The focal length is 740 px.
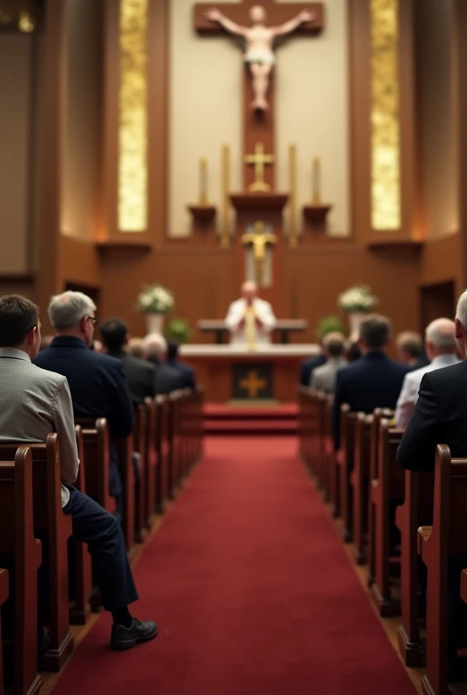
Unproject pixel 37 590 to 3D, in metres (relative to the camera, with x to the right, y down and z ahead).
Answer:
(-0.68, 0.85, 2.59)

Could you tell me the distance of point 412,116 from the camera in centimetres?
1182

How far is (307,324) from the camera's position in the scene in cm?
1186

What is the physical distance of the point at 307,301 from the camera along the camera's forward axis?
11922 millimetres

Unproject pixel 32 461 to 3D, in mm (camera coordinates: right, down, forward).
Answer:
(-629, 357, 2324)

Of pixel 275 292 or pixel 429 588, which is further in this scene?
pixel 275 292

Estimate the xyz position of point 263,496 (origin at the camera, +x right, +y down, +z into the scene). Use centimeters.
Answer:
(22, 110, 549)

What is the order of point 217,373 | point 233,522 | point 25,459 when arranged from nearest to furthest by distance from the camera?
point 25,459 → point 233,522 → point 217,373

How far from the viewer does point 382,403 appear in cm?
420

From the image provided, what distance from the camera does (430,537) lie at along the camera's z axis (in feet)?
7.38

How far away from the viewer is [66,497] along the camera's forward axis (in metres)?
2.54

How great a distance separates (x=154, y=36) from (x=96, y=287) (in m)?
4.22

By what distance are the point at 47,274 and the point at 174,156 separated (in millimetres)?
3493

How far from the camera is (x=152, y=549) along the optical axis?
4117 mm

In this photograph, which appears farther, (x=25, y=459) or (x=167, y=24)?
(x=167, y=24)

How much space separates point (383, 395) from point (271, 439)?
4542mm

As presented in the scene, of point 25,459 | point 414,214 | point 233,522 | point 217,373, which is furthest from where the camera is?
point 414,214

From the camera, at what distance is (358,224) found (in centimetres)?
1195

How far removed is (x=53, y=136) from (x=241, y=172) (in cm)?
332

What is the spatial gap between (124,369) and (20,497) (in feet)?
7.87

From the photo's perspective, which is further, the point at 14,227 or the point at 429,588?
the point at 14,227

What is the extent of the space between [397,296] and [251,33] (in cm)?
486

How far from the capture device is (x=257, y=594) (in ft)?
10.9
